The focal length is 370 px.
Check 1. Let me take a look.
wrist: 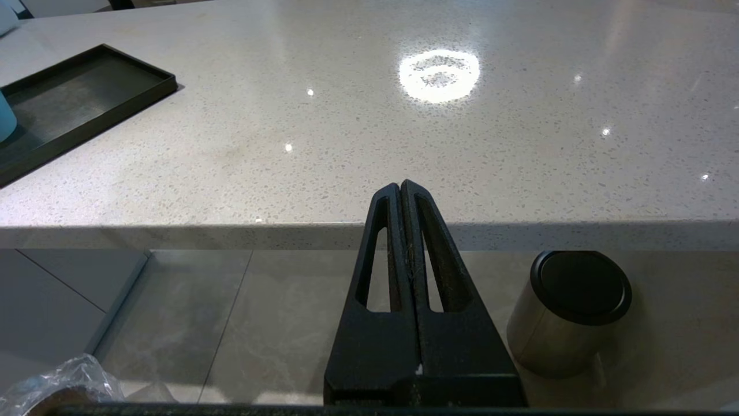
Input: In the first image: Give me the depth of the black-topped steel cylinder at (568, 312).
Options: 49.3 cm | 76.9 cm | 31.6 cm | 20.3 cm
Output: 76.9 cm
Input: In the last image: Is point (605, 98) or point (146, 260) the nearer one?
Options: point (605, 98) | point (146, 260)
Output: point (605, 98)
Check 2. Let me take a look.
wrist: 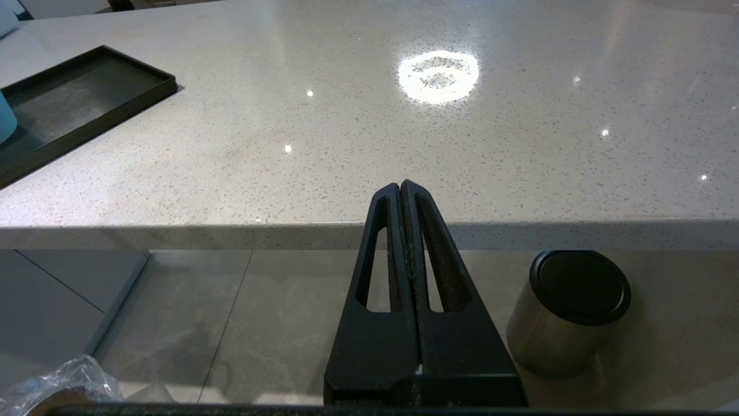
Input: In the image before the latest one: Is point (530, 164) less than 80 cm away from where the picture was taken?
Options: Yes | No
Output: Yes
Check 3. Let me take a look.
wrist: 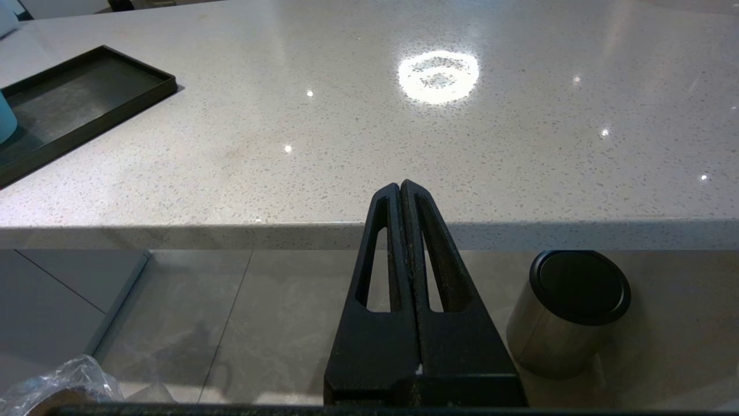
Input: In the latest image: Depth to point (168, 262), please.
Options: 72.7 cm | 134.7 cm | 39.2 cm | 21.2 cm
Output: 134.7 cm
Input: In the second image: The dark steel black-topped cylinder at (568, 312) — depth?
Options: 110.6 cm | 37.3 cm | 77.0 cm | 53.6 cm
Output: 77.0 cm
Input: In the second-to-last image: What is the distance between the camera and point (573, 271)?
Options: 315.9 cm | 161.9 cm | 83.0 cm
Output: 83.0 cm
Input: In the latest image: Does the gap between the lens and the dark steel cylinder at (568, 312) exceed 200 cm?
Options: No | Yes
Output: No
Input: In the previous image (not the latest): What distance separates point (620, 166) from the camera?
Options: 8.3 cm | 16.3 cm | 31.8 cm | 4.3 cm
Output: 31.8 cm
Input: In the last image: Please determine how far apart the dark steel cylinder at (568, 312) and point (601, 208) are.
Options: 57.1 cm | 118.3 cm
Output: 57.1 cm
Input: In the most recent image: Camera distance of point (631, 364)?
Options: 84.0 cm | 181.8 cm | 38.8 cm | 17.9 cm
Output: 84.0 cm
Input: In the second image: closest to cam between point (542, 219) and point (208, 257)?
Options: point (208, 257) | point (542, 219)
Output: point (542, 219)
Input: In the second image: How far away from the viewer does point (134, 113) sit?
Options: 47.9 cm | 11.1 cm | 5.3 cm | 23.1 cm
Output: 47.9 cm
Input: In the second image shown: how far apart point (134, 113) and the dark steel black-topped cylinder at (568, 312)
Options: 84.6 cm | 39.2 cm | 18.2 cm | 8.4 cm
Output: 84.6 cm
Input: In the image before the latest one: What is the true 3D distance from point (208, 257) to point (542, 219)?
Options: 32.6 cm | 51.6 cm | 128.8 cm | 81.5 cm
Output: 128.8 cm
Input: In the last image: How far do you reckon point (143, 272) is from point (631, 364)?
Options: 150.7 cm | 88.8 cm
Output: 150.7 cm
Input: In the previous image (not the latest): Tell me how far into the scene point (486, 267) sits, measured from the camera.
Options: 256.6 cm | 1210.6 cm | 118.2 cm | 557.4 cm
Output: 118.2 cm
